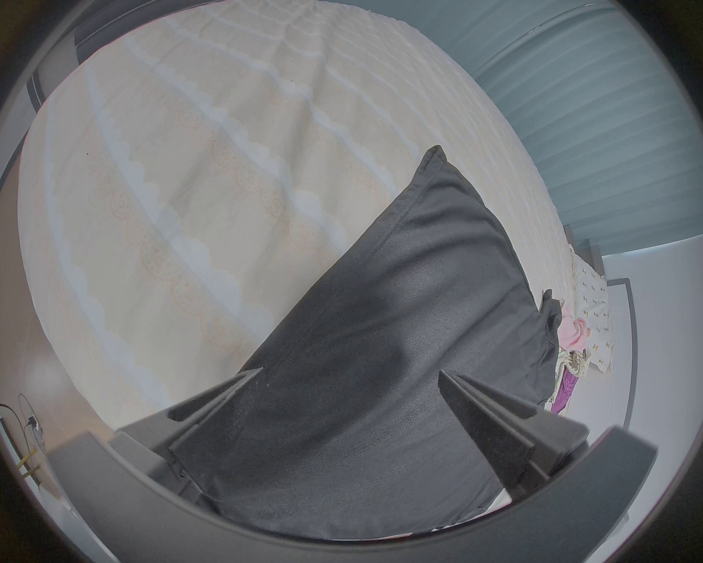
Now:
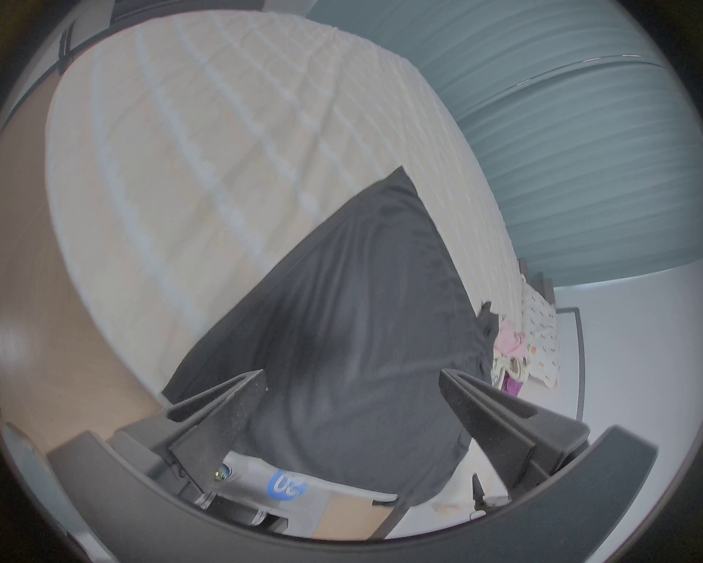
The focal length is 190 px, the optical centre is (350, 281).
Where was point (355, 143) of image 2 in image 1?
[366, 108]
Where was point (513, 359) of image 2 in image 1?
[573, 352]
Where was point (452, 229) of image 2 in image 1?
[504, 205]
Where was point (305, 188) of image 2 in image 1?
[299, 182]
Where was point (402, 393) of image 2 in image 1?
[460, 432]
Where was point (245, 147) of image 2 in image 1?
[201, 146]
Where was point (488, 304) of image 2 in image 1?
[548, 292]
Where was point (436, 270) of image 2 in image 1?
[496, 266]
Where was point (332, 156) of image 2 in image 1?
[335, 128]
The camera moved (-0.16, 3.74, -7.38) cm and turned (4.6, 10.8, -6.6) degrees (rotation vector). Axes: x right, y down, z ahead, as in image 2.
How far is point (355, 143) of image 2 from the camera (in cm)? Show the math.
Same point in image 1: (366, 108)
Lens distortion: too large to triangulate
Estimated depth ≈ 24.8 cm
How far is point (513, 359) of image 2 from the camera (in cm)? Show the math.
Same point in image 1: (573, 352)
Lens distortion: too large to triangulate
Estimated depth ≈ 47.5 cm
